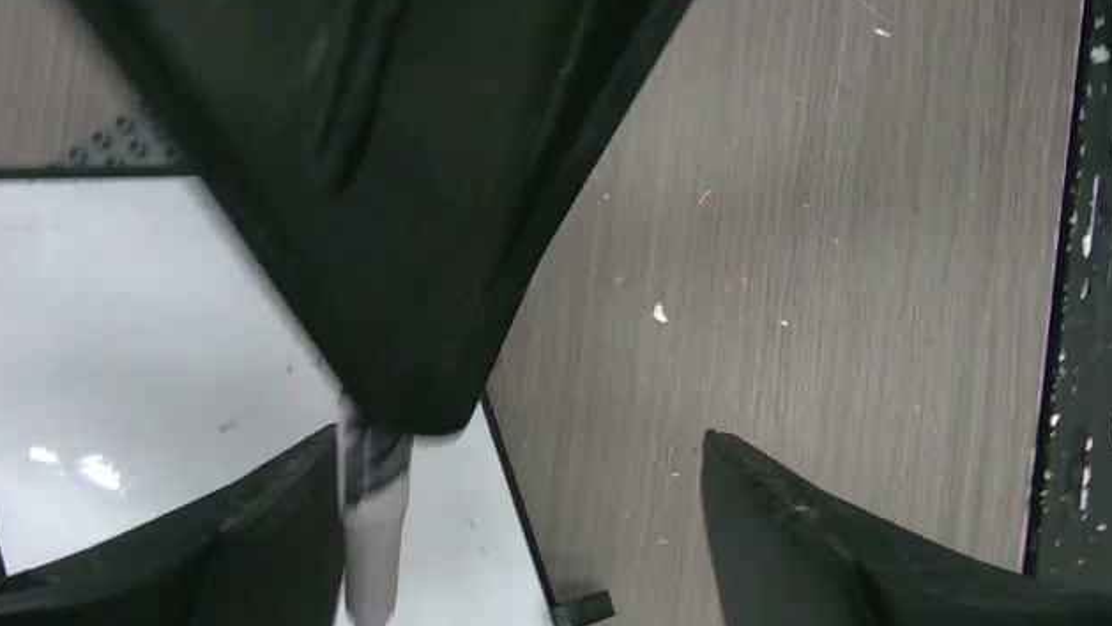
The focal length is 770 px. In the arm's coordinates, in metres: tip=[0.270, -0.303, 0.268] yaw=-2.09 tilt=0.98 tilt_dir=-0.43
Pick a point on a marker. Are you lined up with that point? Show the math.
Marker: pixel (372, 446)
Going straight down, the gripper lands at: (527, 444)
Offset right in the image ≈ -0.013 m
Offset up in the image ≈ 0.001 m
Image right, in the arm's axes = (cos(yaw), sin(yaw)) = (cos(-2.09), sin(-2.09)) = (-0.496, -0.868)
Image up, in the arm's axes = (-sin(yaw), cos(yaw)) = (0.868, -0.496)
Move = offset right × image right + offset up × image up = -0.013 × (-0.496, -0.868) + 0.001 × (0.868, -0.496) = (0.007, 0.011) m
New position = tip + move = (0.270, -0.303) + (0.007, 0.011) = (0.277, -0.292) m
Distance to move = √(0.007² + 0.011²) = 0.013 m
Lined up (within 0.02 m)? 0.013 < 0.02, so yes
